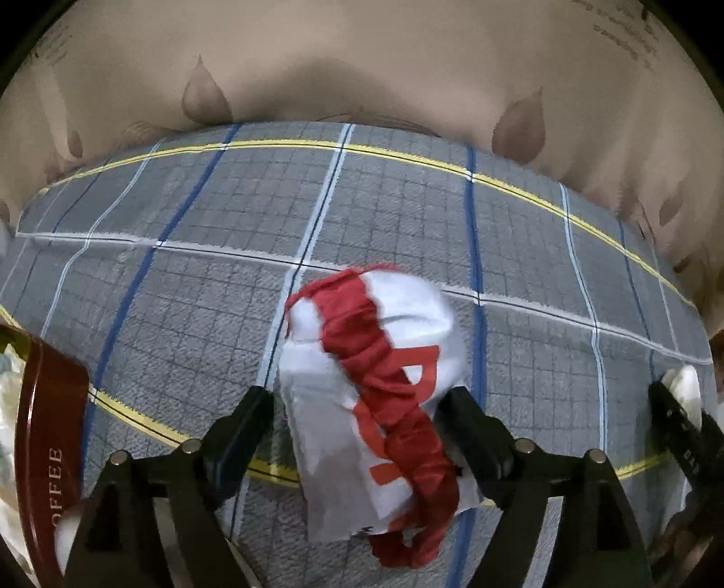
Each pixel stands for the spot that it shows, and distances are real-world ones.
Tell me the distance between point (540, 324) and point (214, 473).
Roughly 16.5 cm in a straight line.

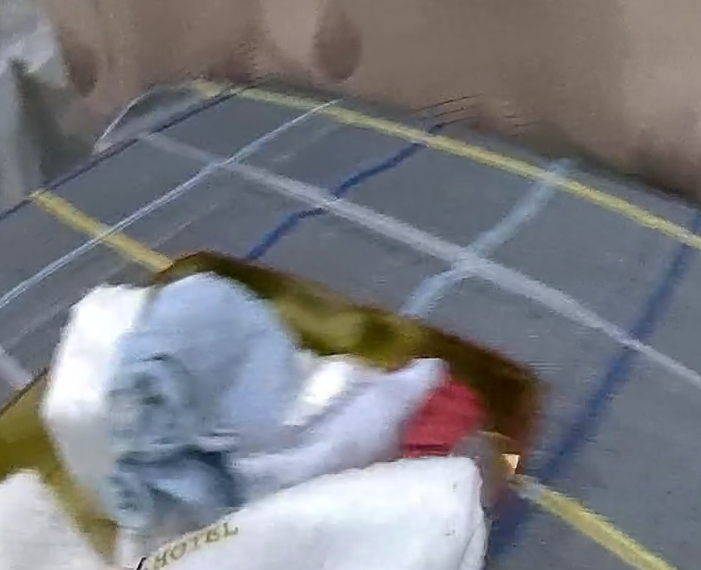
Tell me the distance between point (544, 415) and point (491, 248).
Roughly 12.2 cm in a straight line.

